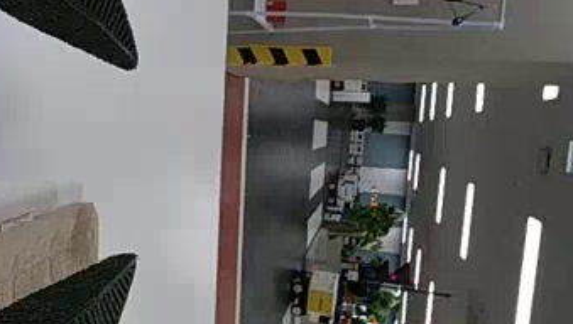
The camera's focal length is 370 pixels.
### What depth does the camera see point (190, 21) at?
47.7 centimeters

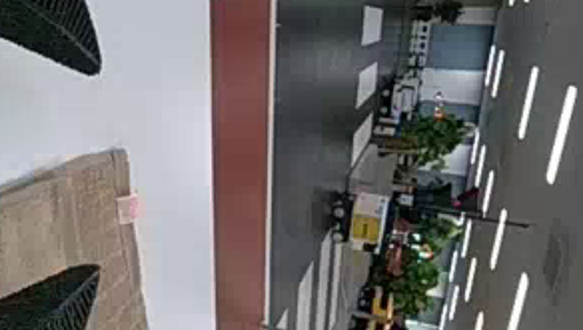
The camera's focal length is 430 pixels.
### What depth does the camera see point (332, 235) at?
595.3 centimeters

